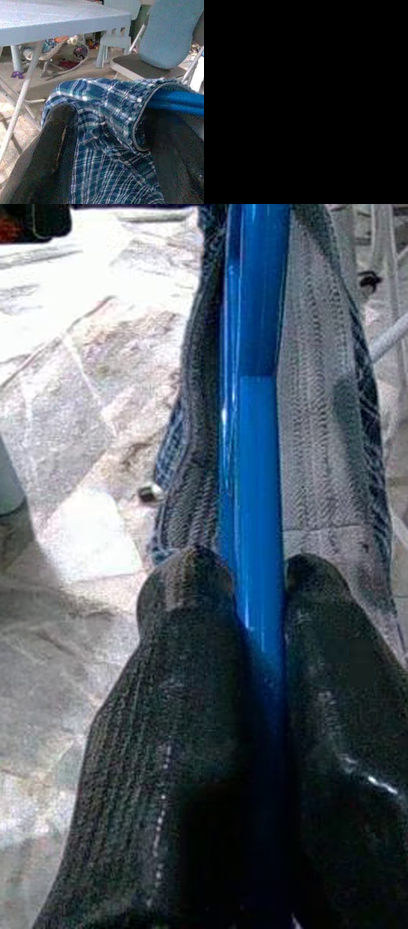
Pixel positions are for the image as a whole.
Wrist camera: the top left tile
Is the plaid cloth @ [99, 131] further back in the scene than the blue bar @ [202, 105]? yes
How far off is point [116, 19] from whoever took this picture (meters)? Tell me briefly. Seen from the camera, point [116, 19] lies at a depth of 0.605 meters.
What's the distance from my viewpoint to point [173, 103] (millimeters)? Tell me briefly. From where the picture was taken, point [173, 103] is about 78 millimeters away.
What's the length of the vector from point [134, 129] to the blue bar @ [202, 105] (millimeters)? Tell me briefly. Point [134, 129] and the blue bar @ [202, 105] sit about 26 millimeters from each other.
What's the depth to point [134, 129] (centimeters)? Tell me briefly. In this image, the depth of point [134, 129] is roughly 7.2 centimeters.
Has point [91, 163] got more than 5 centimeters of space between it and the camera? yes
